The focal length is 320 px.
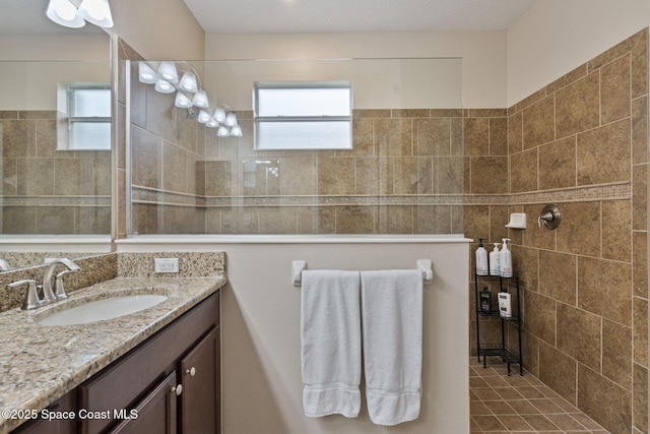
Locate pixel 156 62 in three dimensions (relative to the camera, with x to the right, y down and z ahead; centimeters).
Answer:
(-96, -88, 184)

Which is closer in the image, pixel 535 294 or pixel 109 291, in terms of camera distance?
pixel 109 291

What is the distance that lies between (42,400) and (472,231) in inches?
111

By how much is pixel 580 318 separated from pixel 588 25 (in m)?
1.79

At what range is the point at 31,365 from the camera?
701mm

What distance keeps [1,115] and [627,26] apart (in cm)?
287

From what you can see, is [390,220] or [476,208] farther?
[476,208]

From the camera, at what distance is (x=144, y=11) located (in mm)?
1858

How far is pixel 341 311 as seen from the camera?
1512mm

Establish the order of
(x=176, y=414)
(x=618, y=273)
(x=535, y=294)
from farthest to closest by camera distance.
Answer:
(x=535, y=294), (x=618, y=273), (x=176, y=414)

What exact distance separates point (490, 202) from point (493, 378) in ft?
4.55

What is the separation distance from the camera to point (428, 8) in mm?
2441

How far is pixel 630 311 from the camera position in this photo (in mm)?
1689

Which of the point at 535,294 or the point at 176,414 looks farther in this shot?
the point at 535,294

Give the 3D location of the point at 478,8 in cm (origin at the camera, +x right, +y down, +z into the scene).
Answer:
(118, -159, 246)

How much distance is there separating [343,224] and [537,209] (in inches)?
60.2

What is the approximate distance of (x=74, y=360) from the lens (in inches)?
28.4

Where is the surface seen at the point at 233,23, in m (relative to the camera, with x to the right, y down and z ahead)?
(-0.76, -1.59, 2.65)

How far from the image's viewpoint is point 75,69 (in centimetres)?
144

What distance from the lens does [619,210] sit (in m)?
1.75

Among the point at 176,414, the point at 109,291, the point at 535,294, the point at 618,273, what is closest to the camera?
the point at 176,414

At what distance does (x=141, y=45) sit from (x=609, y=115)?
265 cm

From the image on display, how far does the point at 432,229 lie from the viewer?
1.76 m
